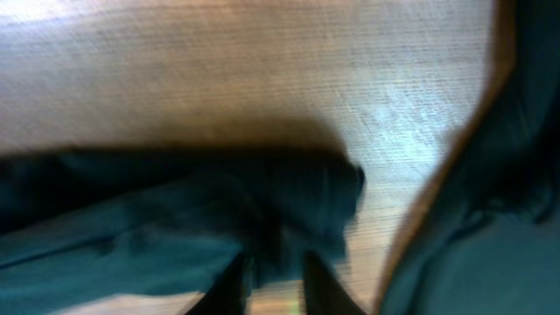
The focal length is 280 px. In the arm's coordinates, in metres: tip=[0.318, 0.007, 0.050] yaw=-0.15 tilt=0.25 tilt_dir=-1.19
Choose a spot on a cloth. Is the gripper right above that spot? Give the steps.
Cloth: pixel (127, 221)
Where the gripper would land: (263, 160)
Gap right in the picture ≈ -0.064 m
Gap up in the picture ≈ -0.017 m
Picture right, in the arm's axes = (cos(yaw), sin(yaw)) = (cos(-0.15), sin(-0.15)) = (0.989, -0.149)
Picture up, in the arm's axes = (-sin(yaw), cos(yaw)) = (0.149, 0.989)
Move = gap right * picture right + gap up * picture up = -0.064 * (0.989, -0.149) + (-0.017) * (0.149, 0.989) = (-0.066, -0.007) m
Target = tip + move = (0.318, 0.007) + (-0.066, -0.007) = (0.252, 0.000) m
Distance to move = sqrt((-0.066)^2 + (-0.007)^2) = 0.066 m
Lined up (within 0.02 m)? 0.066 >= 0.02, so no
